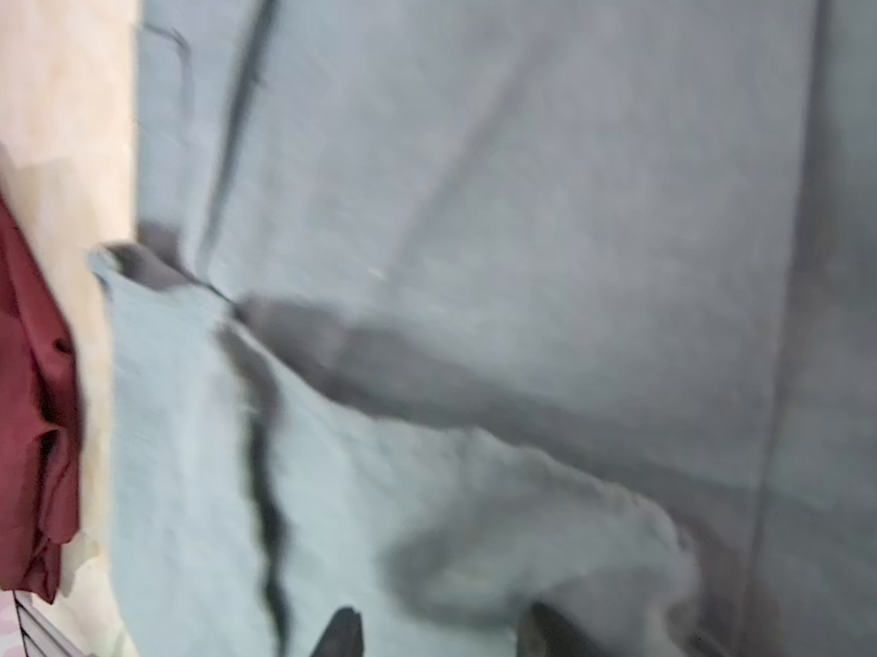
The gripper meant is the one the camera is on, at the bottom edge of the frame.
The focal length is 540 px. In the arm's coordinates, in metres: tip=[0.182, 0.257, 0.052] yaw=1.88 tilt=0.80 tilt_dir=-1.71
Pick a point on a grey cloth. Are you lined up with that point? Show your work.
Grey cloth: pixel (442, 527)
Going straight down, the gripper lands at: (473, 604)
Error right in the image ≈ -0.007 m
Error up in the image ≈ 0.013 m
Image right, in the arm's axes = (cos(yaw), sin(yaw)) = (cos(1.88), sin(1.88)) = (-0.304, 0.953)
Image up, in the arm's axes = (-sin(yaw), cos(yaw)) = (-0.953, -0.304)
Move = error right * image right + error up * image up = -0.007 * (-0.304, 0.953) + 0.013 * (-0.953, -0.304) = (-0.010, -0.011) m
Target = tip + move = (0.182, 0.257) + (-0.010, -0.011) = (0.172, 0.246) m
Distance to move = sqrt((-0.010)^2 + (-0.011)^2) = 0.015 m
Lined up (within 0.02 m)? 0.015 < 0.02, so yes
